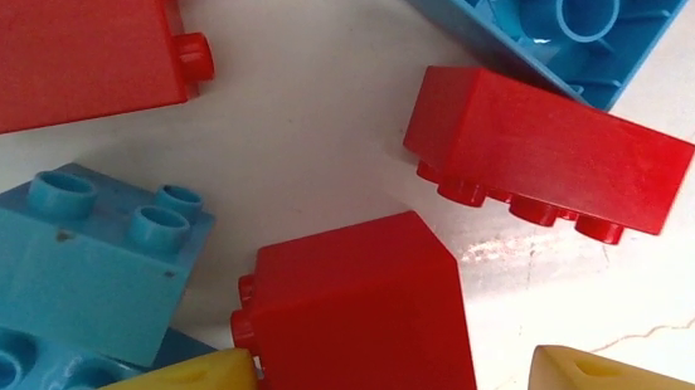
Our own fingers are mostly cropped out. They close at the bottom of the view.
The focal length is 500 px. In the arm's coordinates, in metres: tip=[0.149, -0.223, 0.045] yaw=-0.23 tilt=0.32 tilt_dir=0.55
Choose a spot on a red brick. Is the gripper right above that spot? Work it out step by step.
Red brick: at (68, 19)
Going straight down, the gripper lands at: (391, 372)
Gap right in the picture ≈ -0.052 m
Gap up in the picture ≈ 0.065 m
Picture right, in the arm's axes = (cos(yaw), sin(yaw)) = (cos(-0.23), sin(-0.23)) = (0.974, -0.228)
Picture up, in the arm's axes = (-sin(yaw), cos(yaw)) = (0.228, 0.974)
Move = gap right × picture right + gap up × picture up = -0.052 × (0.974, -0.228) + 0.065 × (0.228, 0.974) = (-0.036, 0.075) m
Target = tip + move = (0.149, -0.223) + (-0.036, 0.075) = (0.113, -0.148) m
Length of the move = √((-0.036)² + 0.075²) = 0.083 m
Lined up (within 0.02 m)? 0.083 ≥ 0.02, so no
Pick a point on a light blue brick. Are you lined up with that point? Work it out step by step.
Light blue brick: at (81, 264)
Going straight down, the gripper lands at: (391, 372)
Gap right in the picture ≈ -0.050 m
Gap up in the picture ≈ 0.026 m
Picture right, in the arm's axes = (cos(yaw), sin(yaw)) = (cos(-0.23), sin(-0.23)) = (0.974, -0.228)
Picture up, in the arm's axes = (-sin(yaw), cos(yaw)) = (0.228, 0.974)
Move = gap right × picture right + gap up × picture up = -0.050 × (0.974, -0.228) + 0.026 × (0.228, 0.974) = (-0.043, 0.037) m
Target = tip + move = (0.149, -0.223) + (-0.043, 0.037) = (0.106, -0.186) m
Length of the move = √((-0.043)² + 0.037²) = 0.057 m
Lined up (within 0.02 m)? 0.057 ≥ 0.02, so no
